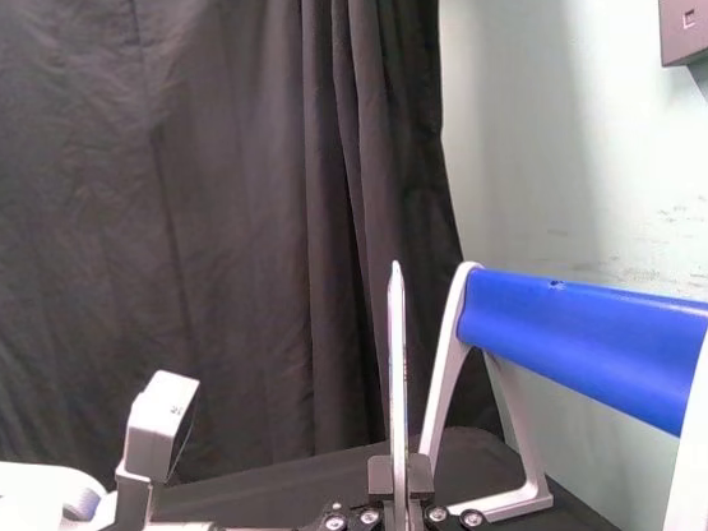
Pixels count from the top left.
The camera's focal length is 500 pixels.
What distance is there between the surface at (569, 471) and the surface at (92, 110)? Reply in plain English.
Approximately 1.296 meters.
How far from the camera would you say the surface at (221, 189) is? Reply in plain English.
That's 1.149 meters.
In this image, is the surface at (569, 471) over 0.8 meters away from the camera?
Yep.
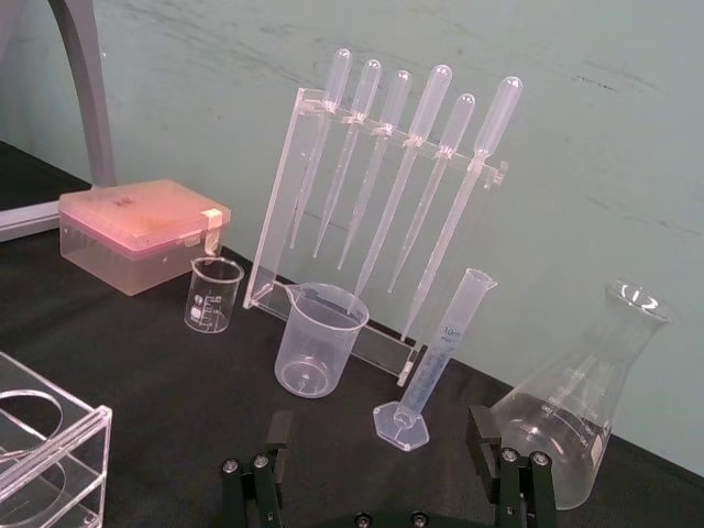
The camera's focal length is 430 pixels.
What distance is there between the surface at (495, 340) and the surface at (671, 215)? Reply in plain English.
Approximately 0.288 meters.
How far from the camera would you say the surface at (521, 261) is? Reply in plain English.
That's 0.622 meters.
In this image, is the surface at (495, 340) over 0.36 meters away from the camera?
Yep.
